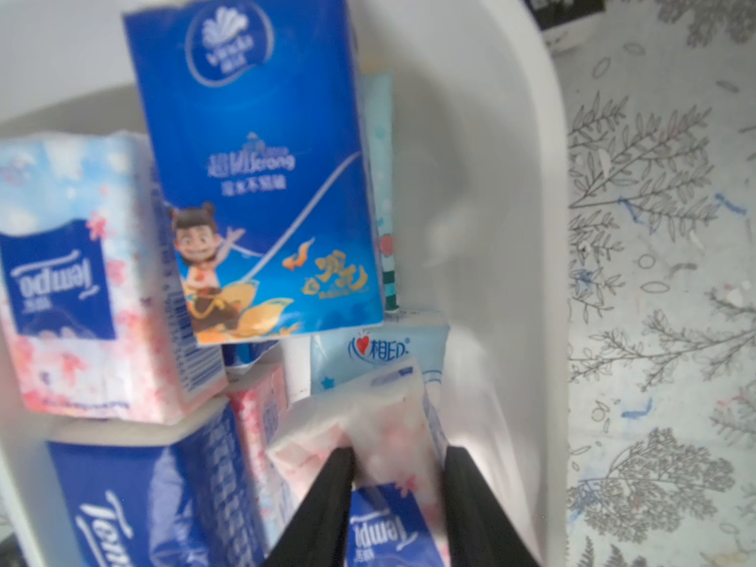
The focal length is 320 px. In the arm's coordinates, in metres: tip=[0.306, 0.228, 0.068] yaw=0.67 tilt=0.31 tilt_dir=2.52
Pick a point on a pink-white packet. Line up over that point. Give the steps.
Pink-white packet: pixel (372, 421)
Spot straight below the gripper: (400, 465)
Offset right in the image ~ -0.007 m
Offset up in the image ~ 0.017 m
Image right, in the arm's axes = (cos(yaw), sin(yaw)) = (cos(0.67), sin(0.67)) = (0.784, 0.621)
Image up, in the arm's axes = (-sin(yaw), cos(yaw)) = (-0.621, 0.784)
Move = offset right * image right + offset up * image up = -0.007 * (0.784, 0.621) + 0.017 * (-0.621, 0.784) = (-0.016, 0.009) m
Goal = tip + move = (0.306, 0.228) + (-0.016, 0.009) = (0.290, 0.237) m
Distance to move = sqrt((-0.016)**2 + 0.009**2) = 0.018 m
Lined up before moving (within 0.02 m)? 0.018 < 0.02, so yes
